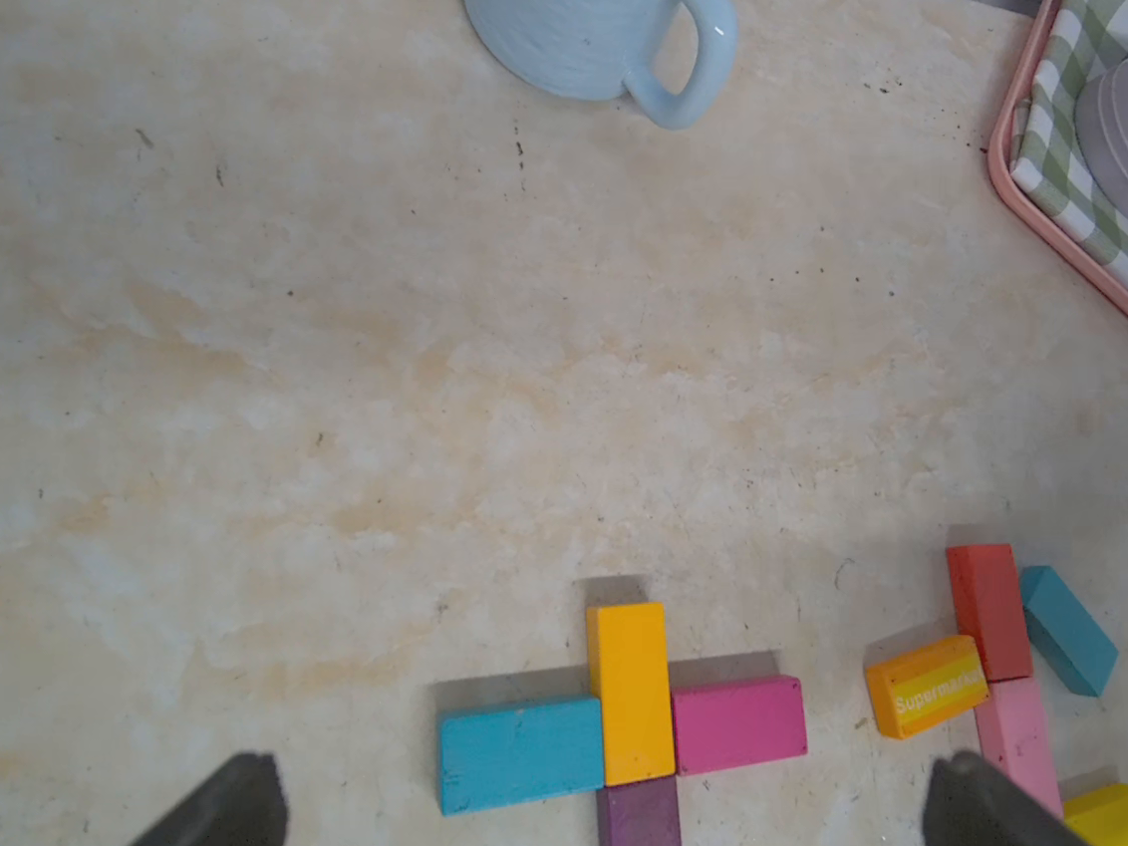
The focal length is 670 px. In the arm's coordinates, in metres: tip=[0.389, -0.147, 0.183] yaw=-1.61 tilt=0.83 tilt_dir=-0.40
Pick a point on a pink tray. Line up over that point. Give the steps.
Pink tray: pixel (1004, 175)
Spot straight below the gripper: (418, 666)
Error right in the image ≈ 0.331 m
Error up in the image ≈ 0.253 m
Image right, in the arm's axes = (cos(yaw), sin(yaw)) = (cos(-1.61), sin(-1.61)) = (-0.039, -0.999)
Image up, in the arm's axes = (-sin(yaw), cos(yaw)) = (0.999, -0.039)
Move = error right × image right + error up × image up = 0.331 × (-0.039, -0.999) + 0.253 × (0.999, -0.039) = (0.240, -0.341) m
Target = tip + move = (0.389, -0.147) + (0.240, -0.341) = (0.629, -0.488) m
Distance to move = √(0.240² + (-0.341)²) = 0.417 m
Lined up to begin with (within 0.02 m)? 0.417 ≥ 0.02, so no
